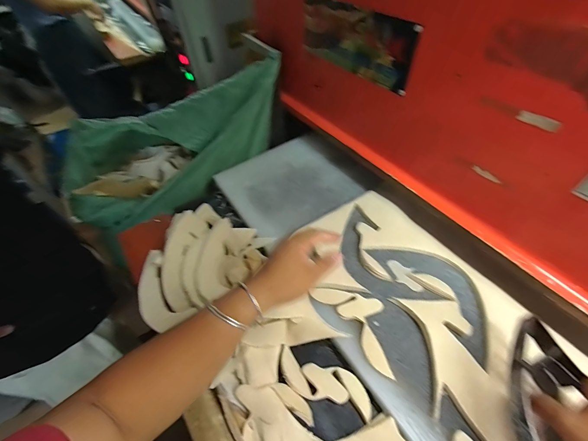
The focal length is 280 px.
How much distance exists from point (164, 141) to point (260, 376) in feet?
2.42

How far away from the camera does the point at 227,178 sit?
70.4 cm

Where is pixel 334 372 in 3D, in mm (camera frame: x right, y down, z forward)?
(65, 242, 448)

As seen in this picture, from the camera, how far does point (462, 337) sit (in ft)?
1.45

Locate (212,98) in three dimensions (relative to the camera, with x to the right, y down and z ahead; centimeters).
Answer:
(-21.0, -31.6, 72.9)

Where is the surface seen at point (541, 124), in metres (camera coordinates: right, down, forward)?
(0.298, -0.115, 0.339)

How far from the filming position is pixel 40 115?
6.822ft

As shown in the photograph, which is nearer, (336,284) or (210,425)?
(210,425)

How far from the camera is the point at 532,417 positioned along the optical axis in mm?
305

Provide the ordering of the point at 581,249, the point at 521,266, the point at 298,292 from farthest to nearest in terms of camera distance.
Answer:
the point at 581,249
the point at 521,266
the point at 298,292

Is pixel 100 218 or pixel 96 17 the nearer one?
pixel 100 218

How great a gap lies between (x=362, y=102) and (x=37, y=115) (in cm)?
254.1

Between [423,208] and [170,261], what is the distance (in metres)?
0.48

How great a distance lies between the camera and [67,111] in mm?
2133

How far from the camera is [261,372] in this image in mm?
435

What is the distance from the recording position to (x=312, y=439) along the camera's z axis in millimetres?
379

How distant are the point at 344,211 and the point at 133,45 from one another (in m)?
1.38

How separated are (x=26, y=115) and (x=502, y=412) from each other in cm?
291.7

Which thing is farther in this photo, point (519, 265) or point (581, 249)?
point (581, 249)

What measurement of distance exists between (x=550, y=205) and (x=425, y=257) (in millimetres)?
264

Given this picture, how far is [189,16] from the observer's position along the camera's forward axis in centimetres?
91.8

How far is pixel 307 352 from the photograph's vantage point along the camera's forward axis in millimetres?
470

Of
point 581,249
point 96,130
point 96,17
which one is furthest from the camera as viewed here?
point 96,17
